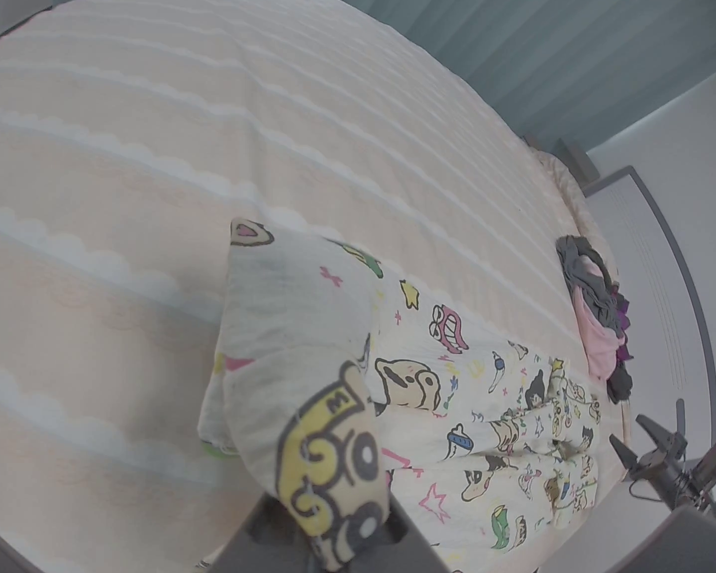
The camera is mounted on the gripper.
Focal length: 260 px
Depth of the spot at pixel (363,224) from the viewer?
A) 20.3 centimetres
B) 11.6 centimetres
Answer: A
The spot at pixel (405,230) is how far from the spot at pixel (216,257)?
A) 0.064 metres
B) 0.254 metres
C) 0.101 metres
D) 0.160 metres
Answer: D
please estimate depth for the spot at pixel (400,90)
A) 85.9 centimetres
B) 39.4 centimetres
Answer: B
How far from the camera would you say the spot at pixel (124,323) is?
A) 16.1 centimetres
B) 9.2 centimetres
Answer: B
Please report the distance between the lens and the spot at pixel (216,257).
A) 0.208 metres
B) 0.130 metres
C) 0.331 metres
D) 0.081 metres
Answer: B
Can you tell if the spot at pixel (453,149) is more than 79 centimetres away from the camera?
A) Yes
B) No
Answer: B
